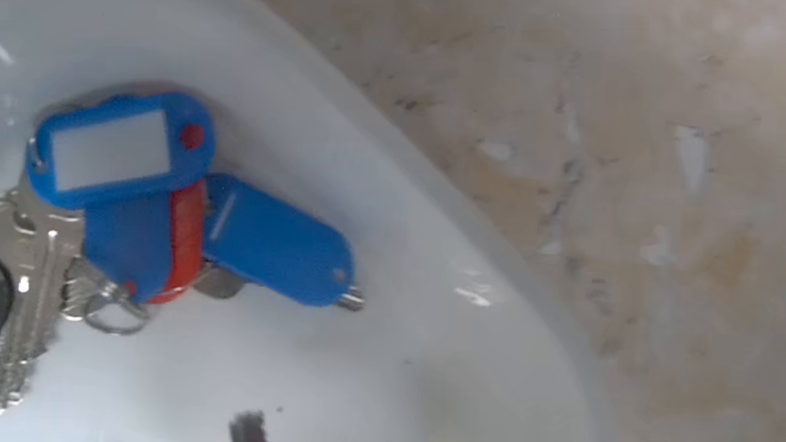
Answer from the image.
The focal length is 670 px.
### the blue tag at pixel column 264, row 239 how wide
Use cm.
Approximately 1.9 cm.

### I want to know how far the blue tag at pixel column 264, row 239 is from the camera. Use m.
The blue tag at pixel column 264, row 239 sits about 0.162 m away.

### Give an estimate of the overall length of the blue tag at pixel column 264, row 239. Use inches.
around 1.5 in

